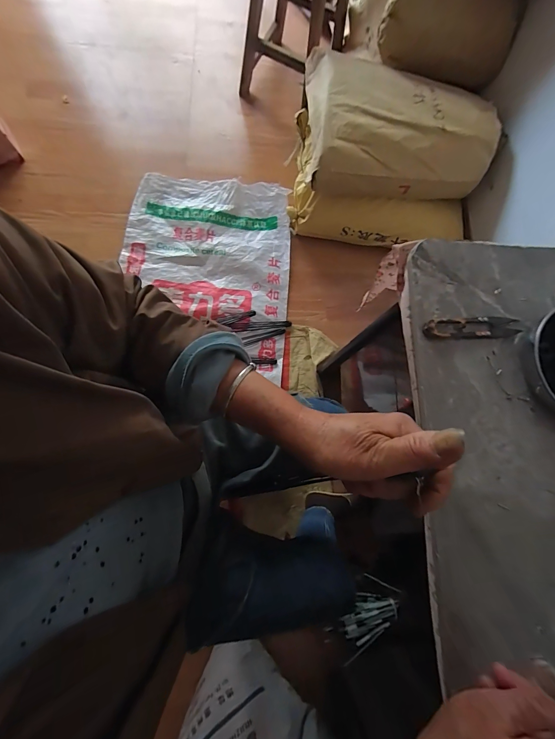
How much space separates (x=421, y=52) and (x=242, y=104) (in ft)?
2.34

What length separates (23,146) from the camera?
1.30 meters

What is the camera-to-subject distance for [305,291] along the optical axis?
1204mm

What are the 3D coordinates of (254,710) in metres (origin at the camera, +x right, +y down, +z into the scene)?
(-0.058, 0.855, 0.799)

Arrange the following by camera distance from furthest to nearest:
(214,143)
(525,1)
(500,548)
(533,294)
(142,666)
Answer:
(214,143), (525,1), (533,294), (500,548), (142,666)

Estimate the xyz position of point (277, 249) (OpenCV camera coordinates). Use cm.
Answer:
(0.0, -47.4, 122.0)

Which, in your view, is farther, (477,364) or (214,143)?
(214,143)

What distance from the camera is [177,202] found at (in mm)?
1221

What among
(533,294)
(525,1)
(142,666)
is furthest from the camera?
(525,1)

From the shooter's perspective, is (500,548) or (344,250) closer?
(500,548)

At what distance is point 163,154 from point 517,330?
1521 mm

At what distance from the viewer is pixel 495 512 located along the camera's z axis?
33.2cm

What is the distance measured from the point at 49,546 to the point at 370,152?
1179 mm

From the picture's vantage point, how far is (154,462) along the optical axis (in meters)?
0.23

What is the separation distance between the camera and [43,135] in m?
1.30

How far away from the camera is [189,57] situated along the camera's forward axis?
4.654 feet

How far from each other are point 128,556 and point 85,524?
0.07 metres

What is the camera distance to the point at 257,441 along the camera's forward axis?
1.606ft

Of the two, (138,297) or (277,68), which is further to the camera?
(277,68)

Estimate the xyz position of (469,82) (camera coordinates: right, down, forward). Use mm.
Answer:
(698, -1046, 1123)

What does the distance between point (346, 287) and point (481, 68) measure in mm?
872

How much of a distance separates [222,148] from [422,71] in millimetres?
783

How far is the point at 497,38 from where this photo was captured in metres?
1.01
